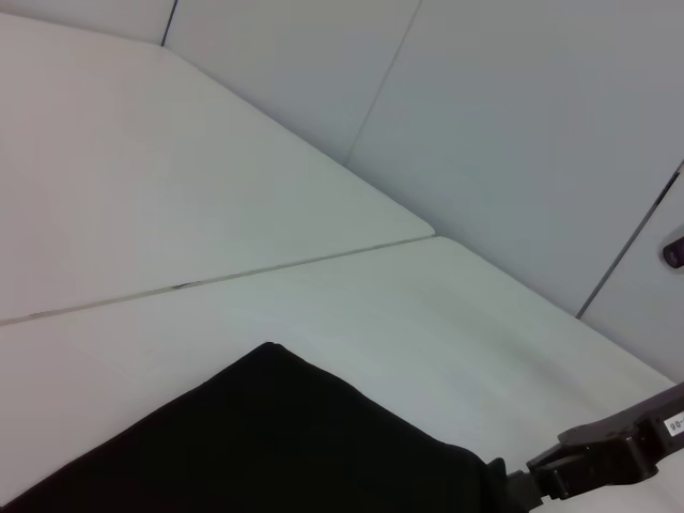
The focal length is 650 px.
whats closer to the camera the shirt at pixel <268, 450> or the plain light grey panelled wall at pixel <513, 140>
The shirt.
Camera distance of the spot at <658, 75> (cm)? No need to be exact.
About 74cm.
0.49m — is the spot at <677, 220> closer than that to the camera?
No.
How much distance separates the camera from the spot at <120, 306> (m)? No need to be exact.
About 0.42m.
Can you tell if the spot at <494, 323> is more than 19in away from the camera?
Yes.
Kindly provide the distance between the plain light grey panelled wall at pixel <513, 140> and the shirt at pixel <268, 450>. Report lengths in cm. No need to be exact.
About 60cm.
